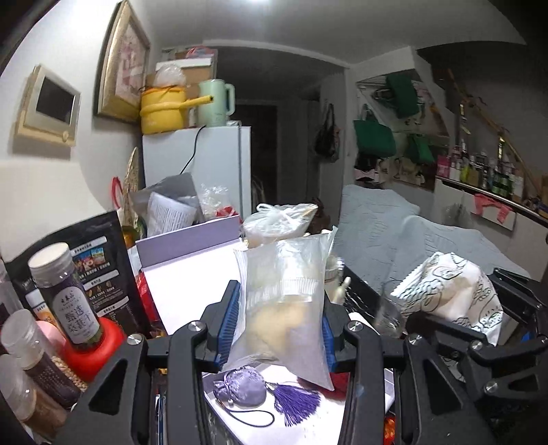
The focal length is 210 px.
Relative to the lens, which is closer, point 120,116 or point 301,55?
point 120,116

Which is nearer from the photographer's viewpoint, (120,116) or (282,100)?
(120,116)

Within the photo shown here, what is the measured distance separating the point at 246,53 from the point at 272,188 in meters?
2.677

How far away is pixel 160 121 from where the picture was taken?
2.345 ft

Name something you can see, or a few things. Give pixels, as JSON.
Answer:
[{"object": "clear bag", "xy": [284, 308]}]

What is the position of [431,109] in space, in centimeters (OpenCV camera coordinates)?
(194.0, -149.4, 169.4)

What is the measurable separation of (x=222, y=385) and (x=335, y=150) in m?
2.188

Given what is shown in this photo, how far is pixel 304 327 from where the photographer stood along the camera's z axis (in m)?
0.084

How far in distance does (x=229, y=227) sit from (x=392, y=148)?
1.911 meters

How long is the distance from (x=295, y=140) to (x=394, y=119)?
1.722 metres

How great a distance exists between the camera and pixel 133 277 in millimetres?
286

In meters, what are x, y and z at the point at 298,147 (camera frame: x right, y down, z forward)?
(0.412, -1.348, 3.162)

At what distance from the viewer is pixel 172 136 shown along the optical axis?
786 millimetres

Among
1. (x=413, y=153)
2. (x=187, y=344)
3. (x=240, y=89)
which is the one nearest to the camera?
(x=187, y=344)

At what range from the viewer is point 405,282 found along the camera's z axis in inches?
3.82

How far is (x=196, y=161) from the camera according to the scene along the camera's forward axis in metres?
0.865

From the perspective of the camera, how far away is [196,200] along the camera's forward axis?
0.509 metres

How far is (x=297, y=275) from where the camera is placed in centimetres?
9.5
